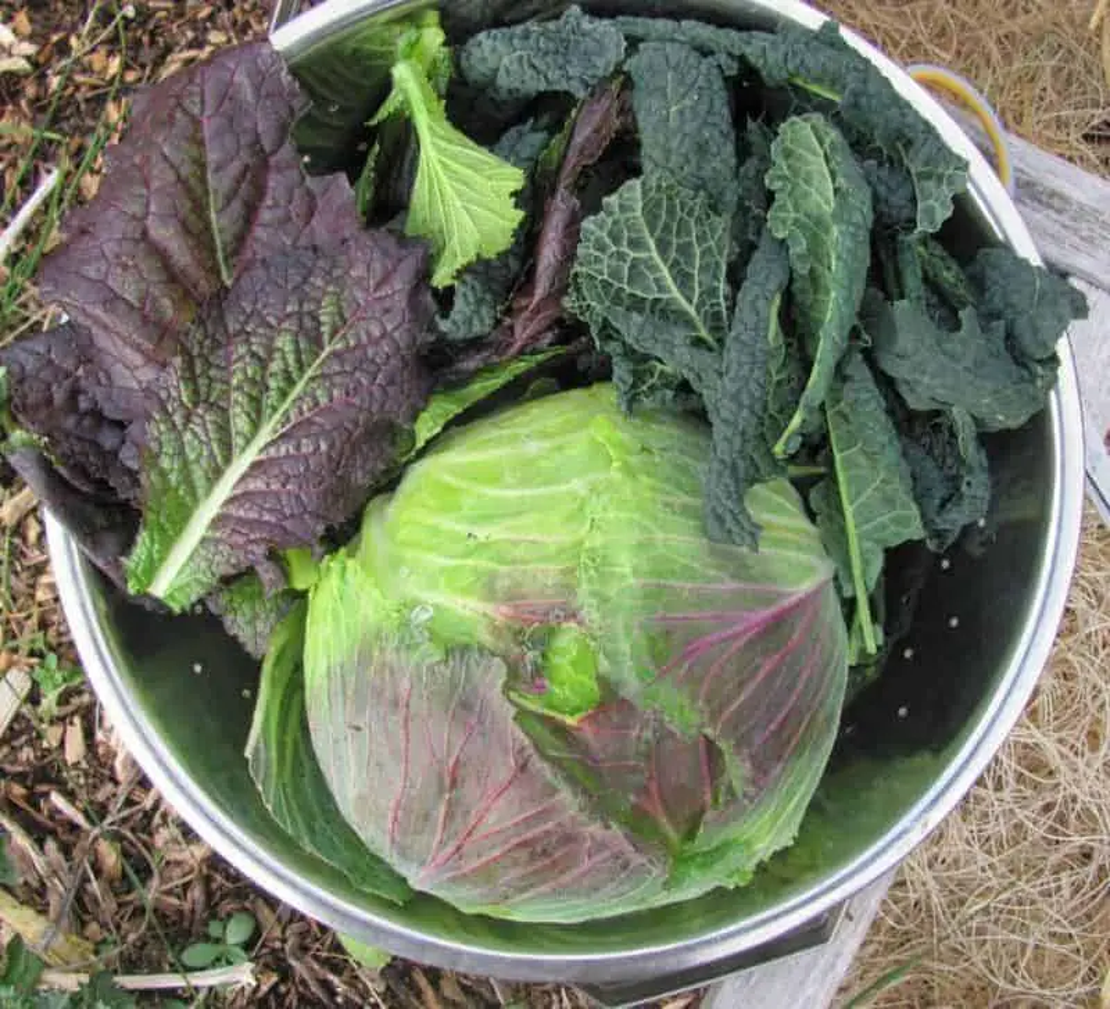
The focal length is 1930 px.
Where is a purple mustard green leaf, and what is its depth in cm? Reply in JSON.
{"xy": [280, 412], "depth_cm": 67.3}
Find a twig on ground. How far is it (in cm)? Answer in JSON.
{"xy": [158, 980], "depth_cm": 93.6}
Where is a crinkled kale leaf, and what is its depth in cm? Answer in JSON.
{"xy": [820, 250], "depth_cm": 66.1}
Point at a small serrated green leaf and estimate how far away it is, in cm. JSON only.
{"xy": [453, 182], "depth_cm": 67.4}
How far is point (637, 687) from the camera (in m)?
0.64
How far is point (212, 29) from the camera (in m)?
0.95
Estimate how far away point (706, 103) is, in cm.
66.9
